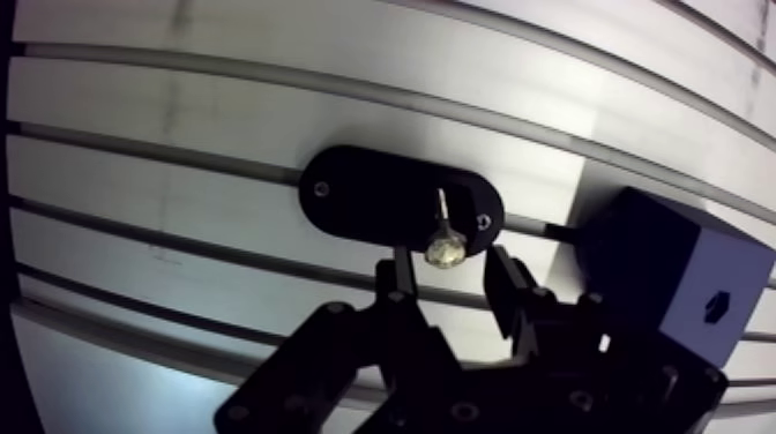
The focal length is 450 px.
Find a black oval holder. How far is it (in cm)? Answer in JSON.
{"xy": [364, 197], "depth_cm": 21.3}
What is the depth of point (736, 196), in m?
0.23
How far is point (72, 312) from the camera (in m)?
0.25
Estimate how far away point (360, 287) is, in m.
0.24
